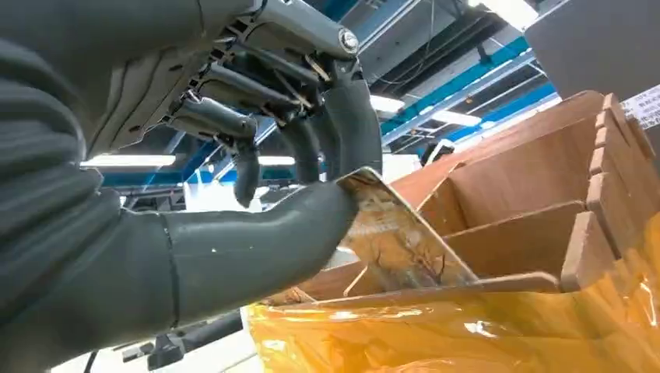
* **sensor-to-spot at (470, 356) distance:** 0.096m
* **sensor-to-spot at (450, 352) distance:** 0.100m
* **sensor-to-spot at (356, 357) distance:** 0.131m
